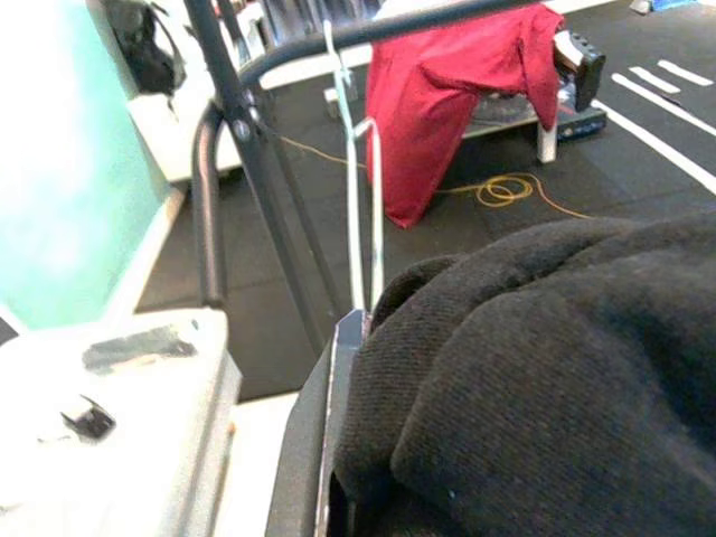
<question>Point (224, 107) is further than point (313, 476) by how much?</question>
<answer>roughly 39.5 cm</answer>
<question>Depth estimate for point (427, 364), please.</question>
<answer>roughly 6.3 cm</answer>
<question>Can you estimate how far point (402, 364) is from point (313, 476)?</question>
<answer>roughly 2.2 cm</answer>
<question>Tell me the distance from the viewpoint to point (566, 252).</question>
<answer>roughly 7.3 cm</answer>
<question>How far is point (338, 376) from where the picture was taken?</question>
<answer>roughly 7.8 cm</answer>
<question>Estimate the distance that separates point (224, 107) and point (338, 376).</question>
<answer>roughly 44.6 cm</answer>
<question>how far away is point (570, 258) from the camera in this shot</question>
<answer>roughly 7.1 cm</answer>
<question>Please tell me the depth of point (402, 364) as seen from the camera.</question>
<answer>roughly 6.4 cm</answer>
